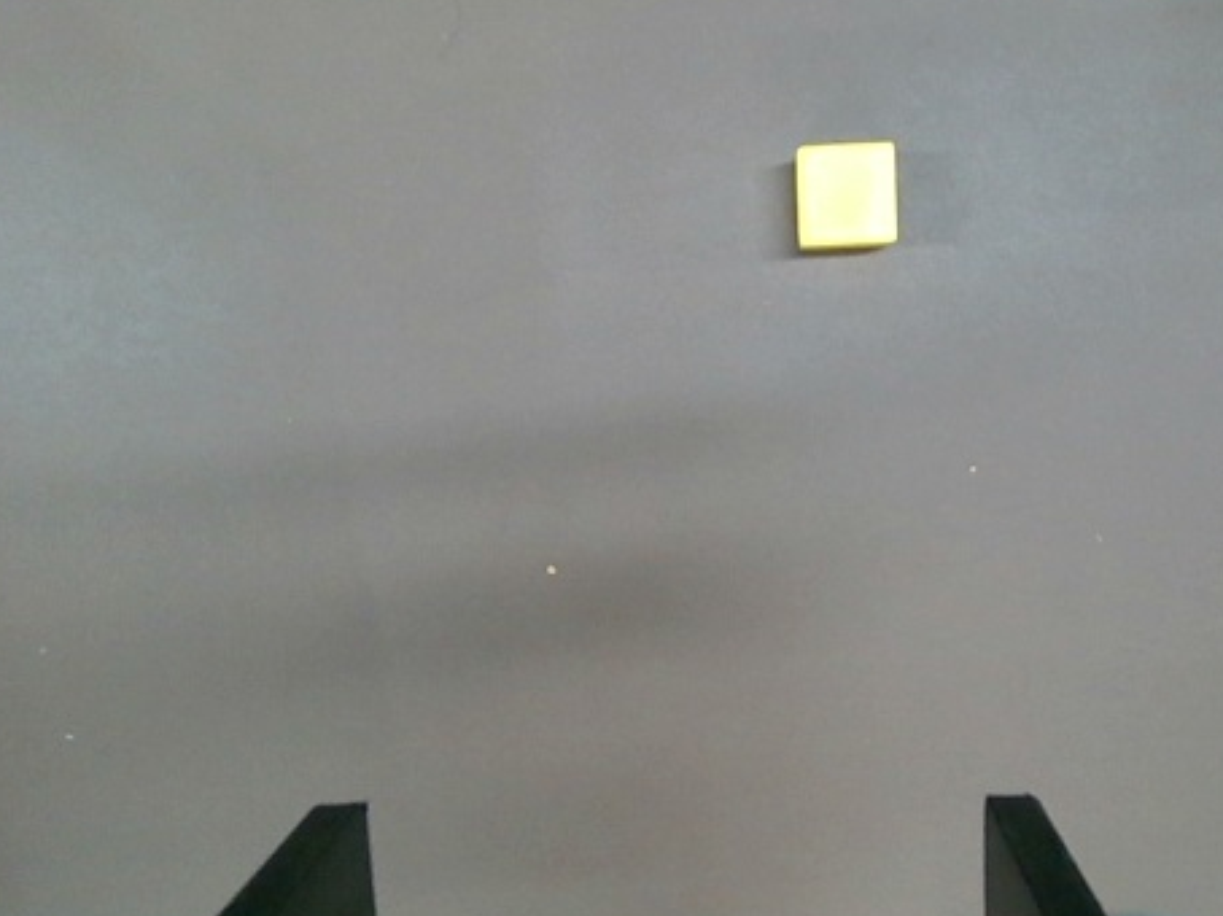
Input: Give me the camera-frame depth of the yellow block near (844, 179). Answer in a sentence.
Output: The yellow block near (844, 179) sits 529 mm from the camera.
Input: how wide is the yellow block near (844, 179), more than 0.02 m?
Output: Yes.
